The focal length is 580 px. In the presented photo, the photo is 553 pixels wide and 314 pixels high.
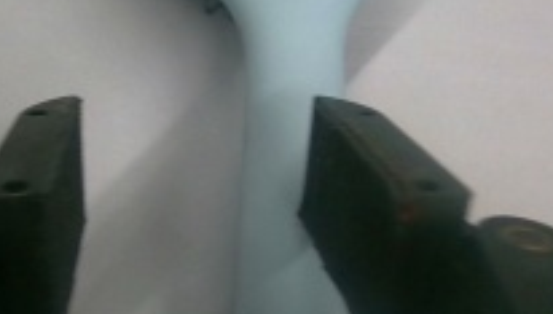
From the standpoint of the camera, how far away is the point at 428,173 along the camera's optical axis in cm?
8.6

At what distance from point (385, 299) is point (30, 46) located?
0.10 metres

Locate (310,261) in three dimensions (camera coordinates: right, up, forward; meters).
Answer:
(0.006, -0.019, 0.108)

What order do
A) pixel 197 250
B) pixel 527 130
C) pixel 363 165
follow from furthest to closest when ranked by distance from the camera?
pixel 527 130
pixel 197 250
pixel 363 165

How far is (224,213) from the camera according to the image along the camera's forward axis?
0.14m

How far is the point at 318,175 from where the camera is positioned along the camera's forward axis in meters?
0.10

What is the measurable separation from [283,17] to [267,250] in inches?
1.78

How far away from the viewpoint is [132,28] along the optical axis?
14.1 centimetres

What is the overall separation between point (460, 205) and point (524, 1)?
0.11 metres

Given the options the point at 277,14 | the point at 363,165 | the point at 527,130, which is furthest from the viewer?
the point at 527,130

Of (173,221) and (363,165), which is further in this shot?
(173,221)

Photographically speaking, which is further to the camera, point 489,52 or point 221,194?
point 489,52

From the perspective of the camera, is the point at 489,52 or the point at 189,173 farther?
the point at 489,52

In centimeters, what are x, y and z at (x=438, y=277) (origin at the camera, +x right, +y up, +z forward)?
(2.1, -1.6, 8.3)

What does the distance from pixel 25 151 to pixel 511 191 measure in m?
0.13

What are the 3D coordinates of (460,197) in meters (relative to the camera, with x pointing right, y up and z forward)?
(0.024, -0.005, 0.082)

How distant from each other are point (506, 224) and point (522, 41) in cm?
10.1

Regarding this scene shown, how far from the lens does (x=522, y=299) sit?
0.07 meters

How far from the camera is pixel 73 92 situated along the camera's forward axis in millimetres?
134

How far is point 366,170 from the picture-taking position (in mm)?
89

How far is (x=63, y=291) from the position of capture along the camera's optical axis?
0.268 feet

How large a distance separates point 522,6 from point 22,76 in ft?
0.44

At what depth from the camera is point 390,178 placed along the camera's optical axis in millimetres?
85
